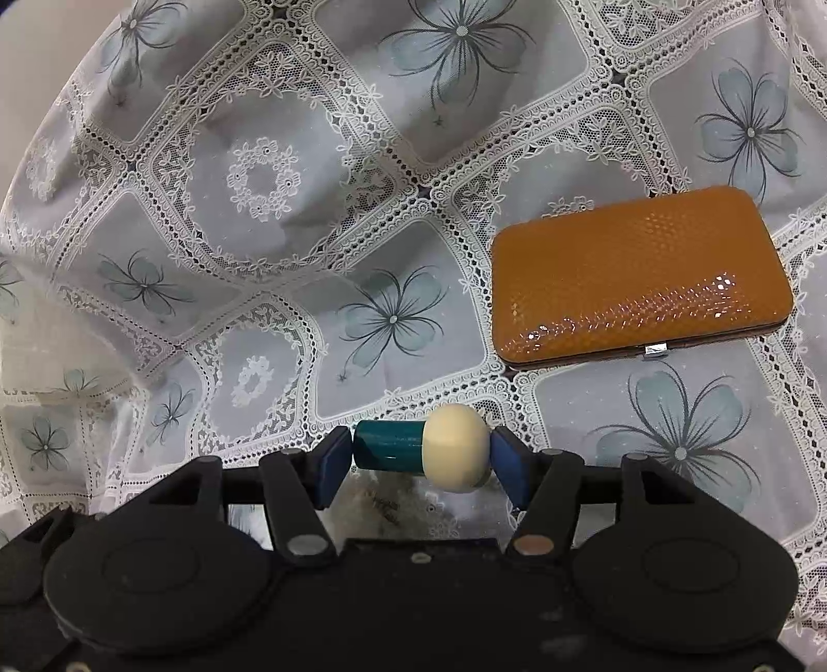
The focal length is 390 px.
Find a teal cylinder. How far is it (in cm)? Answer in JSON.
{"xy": [383, 444], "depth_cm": 14.7}
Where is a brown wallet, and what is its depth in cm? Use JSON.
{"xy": [678, 269], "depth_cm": 14.9}
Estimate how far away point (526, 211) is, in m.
0.204
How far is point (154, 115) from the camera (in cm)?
14.5
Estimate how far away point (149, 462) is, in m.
0.288
